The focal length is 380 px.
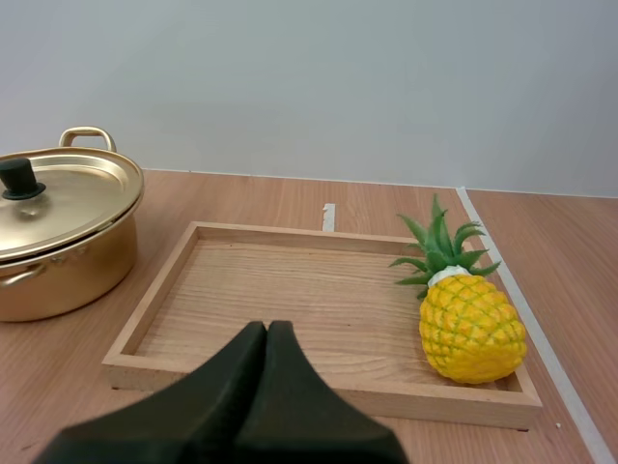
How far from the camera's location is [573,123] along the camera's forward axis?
417mm

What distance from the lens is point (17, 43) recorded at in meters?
0.409

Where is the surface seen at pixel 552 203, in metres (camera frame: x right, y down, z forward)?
(0.297, -0.040, 0.456)

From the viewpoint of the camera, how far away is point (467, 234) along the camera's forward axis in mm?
284

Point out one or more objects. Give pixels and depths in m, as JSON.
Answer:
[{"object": "black knob", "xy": [18, 179], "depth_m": 0.274}, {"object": "yellow pineapple", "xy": [472, 324], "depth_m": 0.210}, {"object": "wooden tray", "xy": [290, 290], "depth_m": 0.305}, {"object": "golden pot", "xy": [54, 256], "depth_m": 0.244}]

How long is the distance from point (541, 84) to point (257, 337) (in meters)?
0.434

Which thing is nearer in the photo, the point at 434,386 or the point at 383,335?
the point at 434,386

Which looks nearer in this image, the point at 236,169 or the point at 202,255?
the point at 202,255

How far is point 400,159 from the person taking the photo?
1.511ft

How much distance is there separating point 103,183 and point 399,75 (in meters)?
0.311

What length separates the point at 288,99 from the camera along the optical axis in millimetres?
425

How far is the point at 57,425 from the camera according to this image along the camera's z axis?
21.8 cm

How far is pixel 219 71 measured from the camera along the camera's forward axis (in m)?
0.412

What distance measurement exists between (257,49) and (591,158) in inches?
16.01

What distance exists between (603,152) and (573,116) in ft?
0.218

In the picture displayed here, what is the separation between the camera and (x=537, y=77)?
39.1 cm

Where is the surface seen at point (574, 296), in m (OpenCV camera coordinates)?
(0.228, 0.052, 0.321)

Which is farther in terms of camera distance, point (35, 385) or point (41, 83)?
point (41, 83)
